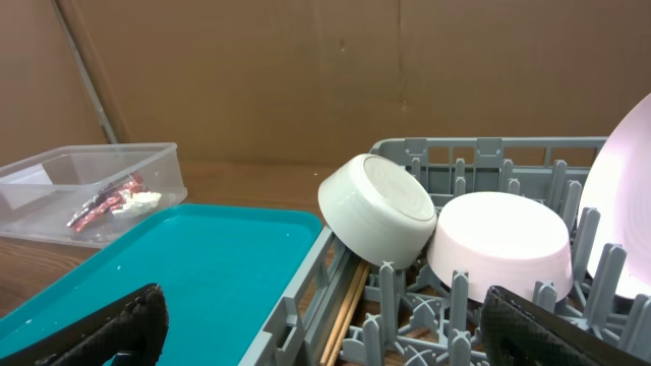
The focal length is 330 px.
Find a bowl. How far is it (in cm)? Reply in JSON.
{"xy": [376, 204], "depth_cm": 26.7}
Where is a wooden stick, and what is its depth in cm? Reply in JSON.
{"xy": [344, 308], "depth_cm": 29.0}
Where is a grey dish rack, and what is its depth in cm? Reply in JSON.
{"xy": [611, 316], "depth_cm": 25.5}
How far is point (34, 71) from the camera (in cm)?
83.2
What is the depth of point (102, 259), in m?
0.456
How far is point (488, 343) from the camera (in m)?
0.091
